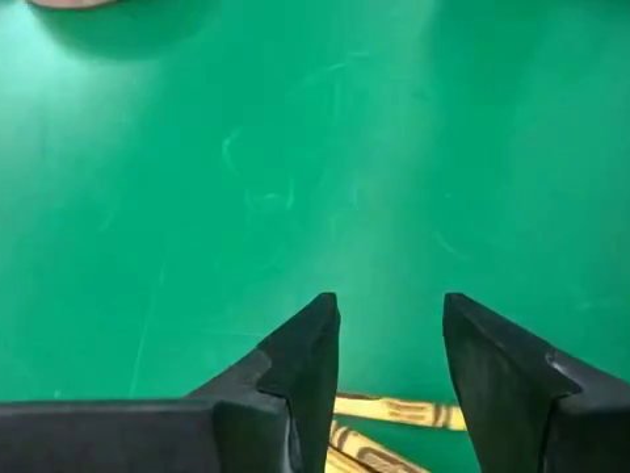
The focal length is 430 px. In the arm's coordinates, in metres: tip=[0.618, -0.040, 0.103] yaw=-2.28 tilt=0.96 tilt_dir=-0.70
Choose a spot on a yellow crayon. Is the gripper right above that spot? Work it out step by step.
Yellow crayon: pixel (419, 413)
Where the gripper would land: (380, 395)
Offset right in the image: about 0.014 m
Offset up in the image: about -0.007 m
Image right, in the arm's axes = (cos(yaw), sin(yaw)) = (cos(-2.28), sin(-2.28)) = (-0.651, -0.759)
Image up, in the arm's axes = (-sin(yaw), cos(yaw)) = (0.759, -0.651)
Move = offset right * image right + offset up * image up = 0.014 * (-0.651, -0.759) + (-0.007) * (0.759, -0.651) = (-0.014, -0.006) m
Goal = tip + move = (0.618, -0.040) + (-0.014, -0.006) = (0.604, -0.046) m
Distance to move = sqrt((-0.014)^2 + (-0.006)^2) = 0.015 m
Lined up (within 0.02 m)? 0.015 < 0.02, so yes
